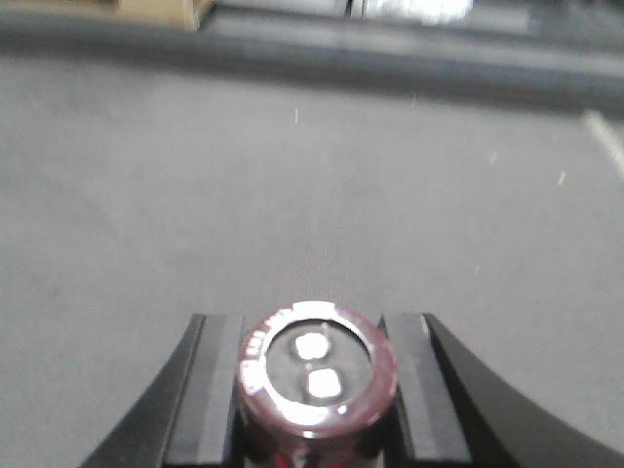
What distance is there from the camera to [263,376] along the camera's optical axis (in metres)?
0.087

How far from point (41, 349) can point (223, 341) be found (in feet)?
1.329

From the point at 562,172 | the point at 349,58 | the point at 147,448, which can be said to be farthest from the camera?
the point at 349,58

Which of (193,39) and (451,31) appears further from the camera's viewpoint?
(451,31)

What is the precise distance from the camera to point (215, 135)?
720mm

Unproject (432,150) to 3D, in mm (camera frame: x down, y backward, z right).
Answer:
(-102, -736, 179)

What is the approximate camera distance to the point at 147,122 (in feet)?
2.402

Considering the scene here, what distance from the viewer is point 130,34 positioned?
84.7cm

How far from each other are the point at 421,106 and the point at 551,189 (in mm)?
263

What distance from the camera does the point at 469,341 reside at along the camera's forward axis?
1.545 ft

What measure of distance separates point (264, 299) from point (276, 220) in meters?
0.124

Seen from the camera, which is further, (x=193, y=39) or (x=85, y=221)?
(x=193, y=39)

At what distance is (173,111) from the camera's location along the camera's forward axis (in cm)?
76.0

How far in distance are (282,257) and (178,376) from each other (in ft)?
1.474

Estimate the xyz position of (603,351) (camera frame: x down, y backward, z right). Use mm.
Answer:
(130, -476, 281)

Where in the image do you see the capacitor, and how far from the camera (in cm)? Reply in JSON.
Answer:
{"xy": [315, 367], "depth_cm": 9.0}

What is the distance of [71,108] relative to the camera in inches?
29.22

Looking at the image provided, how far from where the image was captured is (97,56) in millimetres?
882
